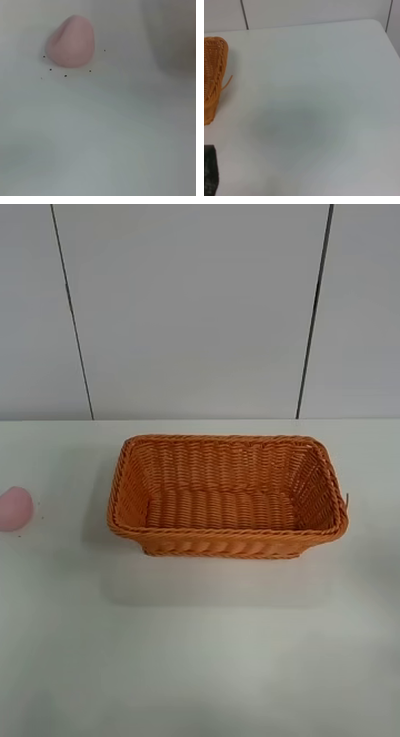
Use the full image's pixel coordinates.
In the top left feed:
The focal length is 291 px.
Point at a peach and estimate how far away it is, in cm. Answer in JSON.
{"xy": [72, 41], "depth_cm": 43.1}
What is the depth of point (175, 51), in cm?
46.8
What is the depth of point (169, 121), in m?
0.399
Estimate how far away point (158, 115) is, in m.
0.404
